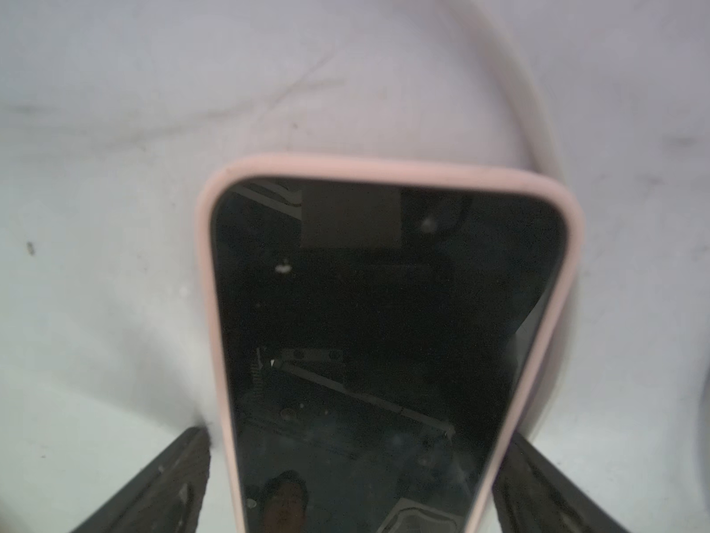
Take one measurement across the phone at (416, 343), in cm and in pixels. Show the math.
Real size ≈ 8.2 cm
Edge pixels: (211, 343), (547, 343)
Size in the image = 547 - 211 = 336 px
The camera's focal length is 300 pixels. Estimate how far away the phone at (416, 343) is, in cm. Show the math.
Depth = focal length · real size / size in the image = 300 · 8.2 / 336 = 7.3 cm
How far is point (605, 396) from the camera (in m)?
0.09
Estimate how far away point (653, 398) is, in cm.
8.6
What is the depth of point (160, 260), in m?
0.07
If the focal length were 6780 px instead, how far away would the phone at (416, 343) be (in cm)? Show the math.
Depth = focal length · real size / size in the image = 6780 · 8.2 / 336 = 165.5 cm
